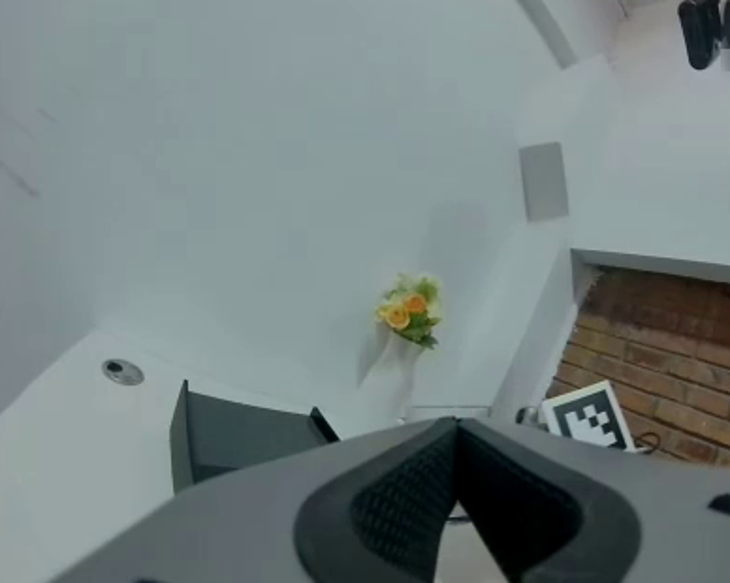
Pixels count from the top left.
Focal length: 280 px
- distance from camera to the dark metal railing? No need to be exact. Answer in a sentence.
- I can't tell, because I don't see any dark metal railing.
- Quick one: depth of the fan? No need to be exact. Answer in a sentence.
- I'd need a view that shows the fan, and this one doesn't.
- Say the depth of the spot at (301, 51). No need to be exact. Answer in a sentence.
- It's 467 millimetres away.
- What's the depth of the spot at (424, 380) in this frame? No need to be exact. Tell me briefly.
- Estimated at 699 millimetres.
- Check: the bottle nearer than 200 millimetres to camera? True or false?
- No bottle in view, so I can't say.
